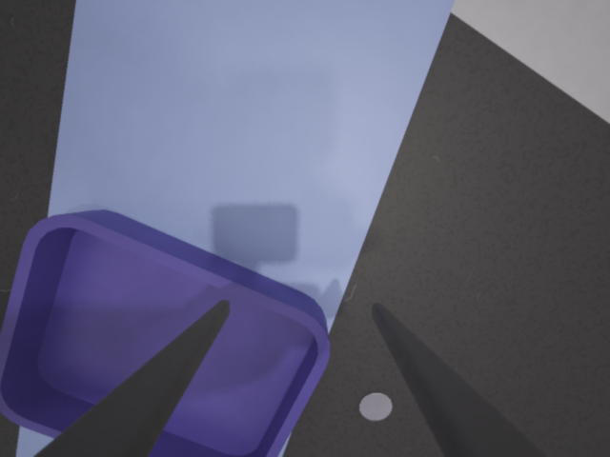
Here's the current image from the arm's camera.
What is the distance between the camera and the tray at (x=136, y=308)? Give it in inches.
7.3 inches
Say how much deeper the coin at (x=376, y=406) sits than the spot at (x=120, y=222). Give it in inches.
1.5 inches
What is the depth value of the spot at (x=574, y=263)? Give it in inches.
7.1 inches
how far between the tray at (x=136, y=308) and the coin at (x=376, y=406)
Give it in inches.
7.8 inches
